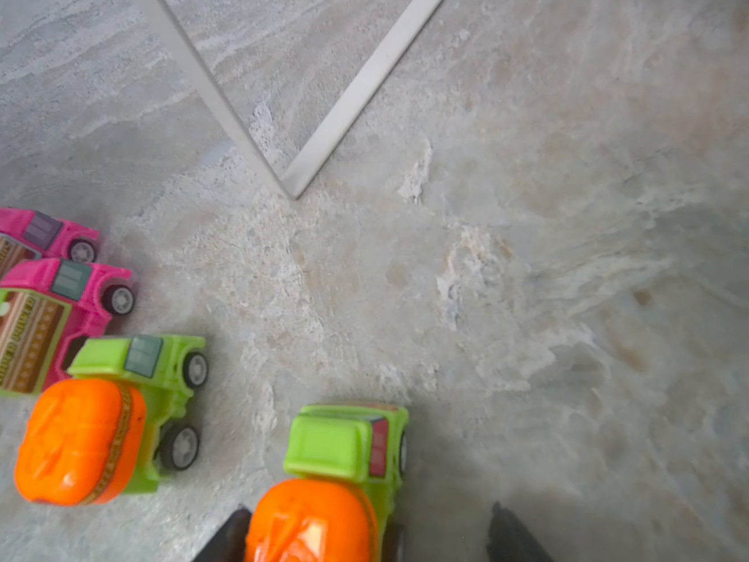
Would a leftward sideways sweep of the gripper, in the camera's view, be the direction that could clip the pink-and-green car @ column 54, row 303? yes
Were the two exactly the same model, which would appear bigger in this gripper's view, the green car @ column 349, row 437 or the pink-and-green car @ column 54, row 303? the green car
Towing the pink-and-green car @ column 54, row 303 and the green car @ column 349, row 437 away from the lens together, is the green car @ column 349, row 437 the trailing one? yes
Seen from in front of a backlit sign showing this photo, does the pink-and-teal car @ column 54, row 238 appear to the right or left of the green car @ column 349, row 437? left
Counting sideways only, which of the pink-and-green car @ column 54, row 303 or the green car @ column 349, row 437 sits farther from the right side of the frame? the pink-and-green car
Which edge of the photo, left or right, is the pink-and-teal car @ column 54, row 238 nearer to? left
